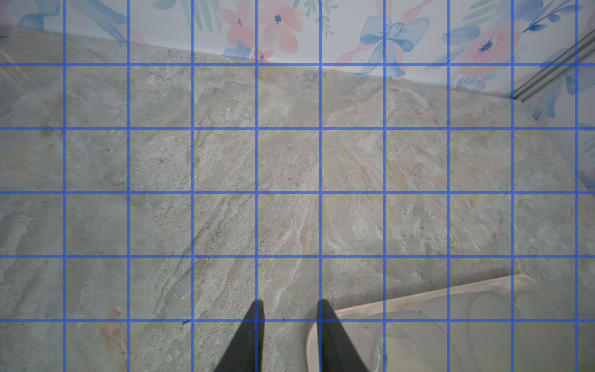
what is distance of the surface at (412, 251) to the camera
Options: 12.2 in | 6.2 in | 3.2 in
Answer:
12.2 in
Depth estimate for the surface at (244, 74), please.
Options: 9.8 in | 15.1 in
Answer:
15.1 in
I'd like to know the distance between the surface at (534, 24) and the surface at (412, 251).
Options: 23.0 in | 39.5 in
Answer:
23.0 in
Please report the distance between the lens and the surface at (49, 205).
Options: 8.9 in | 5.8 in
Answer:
8.9 in
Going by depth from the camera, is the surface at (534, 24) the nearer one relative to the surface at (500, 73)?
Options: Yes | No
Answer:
Yes
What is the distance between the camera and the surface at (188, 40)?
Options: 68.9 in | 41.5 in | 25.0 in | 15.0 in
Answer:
15.0 in
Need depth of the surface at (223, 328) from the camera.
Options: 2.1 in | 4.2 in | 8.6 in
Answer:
8.6 in
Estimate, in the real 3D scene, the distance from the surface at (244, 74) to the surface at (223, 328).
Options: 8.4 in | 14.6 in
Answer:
14.6 in
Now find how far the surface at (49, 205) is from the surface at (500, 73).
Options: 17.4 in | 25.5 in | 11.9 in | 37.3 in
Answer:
37.3 in
